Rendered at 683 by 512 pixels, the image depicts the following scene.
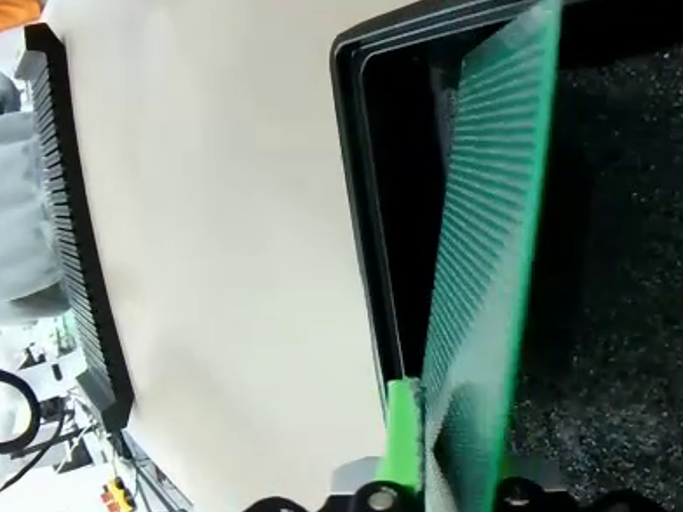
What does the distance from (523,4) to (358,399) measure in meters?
0.199

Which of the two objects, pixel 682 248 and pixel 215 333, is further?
pixel 215 333

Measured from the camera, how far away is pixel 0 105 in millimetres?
1308

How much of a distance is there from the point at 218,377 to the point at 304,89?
0.250 metres

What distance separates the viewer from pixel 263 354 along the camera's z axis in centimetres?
35.7

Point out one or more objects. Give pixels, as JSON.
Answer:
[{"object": "PCB", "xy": [492, 286]}]

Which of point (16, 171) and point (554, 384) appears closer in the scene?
point (554, 384)

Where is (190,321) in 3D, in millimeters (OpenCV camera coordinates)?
(-113, 48, 457)

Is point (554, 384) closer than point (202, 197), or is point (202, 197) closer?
point (554, 384)

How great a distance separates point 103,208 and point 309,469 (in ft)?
1.266

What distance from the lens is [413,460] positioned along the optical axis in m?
0.118

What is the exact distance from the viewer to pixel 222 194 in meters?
0.349

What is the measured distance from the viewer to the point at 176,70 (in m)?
0.368

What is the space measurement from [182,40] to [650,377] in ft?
1.040

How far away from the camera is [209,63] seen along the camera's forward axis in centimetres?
32.7

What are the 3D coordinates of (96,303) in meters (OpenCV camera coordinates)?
(-0.287, 0.056, 0.695)

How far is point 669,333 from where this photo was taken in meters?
0.130

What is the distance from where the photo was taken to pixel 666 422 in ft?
0.445
